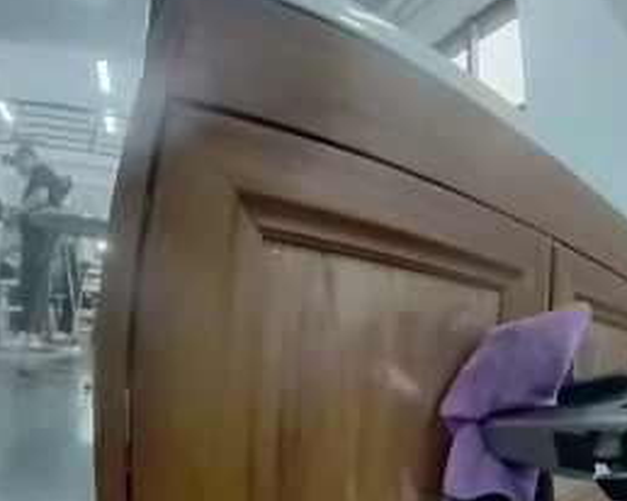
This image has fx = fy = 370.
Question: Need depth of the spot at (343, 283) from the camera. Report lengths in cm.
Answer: I'd estimate 18.7 centimetres.

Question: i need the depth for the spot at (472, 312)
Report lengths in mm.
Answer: The spot at (472, 312) sits about 222 millimetres away.

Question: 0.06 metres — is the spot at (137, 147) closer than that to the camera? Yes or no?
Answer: no

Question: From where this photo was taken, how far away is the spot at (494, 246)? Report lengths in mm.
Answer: About 228 millimetres from the camera.

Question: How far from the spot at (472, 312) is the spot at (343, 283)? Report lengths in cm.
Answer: It comes to 9.6 centimetres.

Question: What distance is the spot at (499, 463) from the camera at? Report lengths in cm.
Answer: Estimated at 17.2 centimetres.

